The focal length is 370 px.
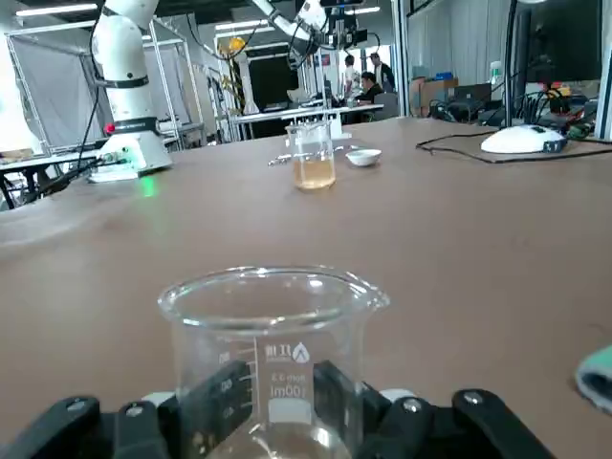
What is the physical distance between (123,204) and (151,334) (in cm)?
51.6

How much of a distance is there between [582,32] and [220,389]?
137.9 centimetres

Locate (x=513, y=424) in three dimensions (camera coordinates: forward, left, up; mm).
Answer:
(89, -50, -47)

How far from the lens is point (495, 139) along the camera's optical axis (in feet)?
2.314

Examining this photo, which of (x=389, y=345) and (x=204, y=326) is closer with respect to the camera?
(x=204, y=326)

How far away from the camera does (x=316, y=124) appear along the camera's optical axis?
0.606m

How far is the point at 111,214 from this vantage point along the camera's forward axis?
63.1 cm

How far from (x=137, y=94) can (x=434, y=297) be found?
1012mm

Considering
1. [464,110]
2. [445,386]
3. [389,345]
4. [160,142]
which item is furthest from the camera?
[464,110]

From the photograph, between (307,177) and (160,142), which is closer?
(307,177)

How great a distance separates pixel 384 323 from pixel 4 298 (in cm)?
35.3

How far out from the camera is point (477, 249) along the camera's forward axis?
0.314m

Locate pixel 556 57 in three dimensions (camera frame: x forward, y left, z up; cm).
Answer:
(120.5, -81.6, 56.9)

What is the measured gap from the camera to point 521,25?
1238 mm

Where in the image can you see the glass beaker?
[273,330]

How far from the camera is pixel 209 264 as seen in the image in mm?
360

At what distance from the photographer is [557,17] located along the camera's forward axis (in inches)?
44.72

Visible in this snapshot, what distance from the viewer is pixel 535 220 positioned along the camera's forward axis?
35.6 cm
